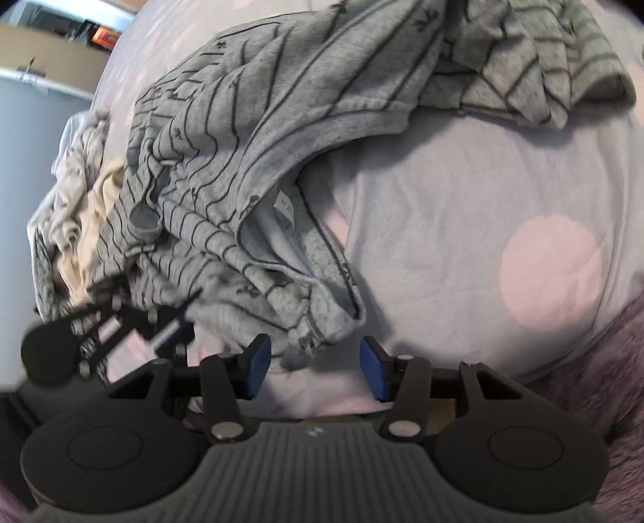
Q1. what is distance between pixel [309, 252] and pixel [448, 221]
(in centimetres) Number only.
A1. 9.2

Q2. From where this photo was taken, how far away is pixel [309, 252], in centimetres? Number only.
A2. 19.9

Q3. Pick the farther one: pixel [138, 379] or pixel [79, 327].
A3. pixel [79, 327]

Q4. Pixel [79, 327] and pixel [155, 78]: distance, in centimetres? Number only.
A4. 52.7

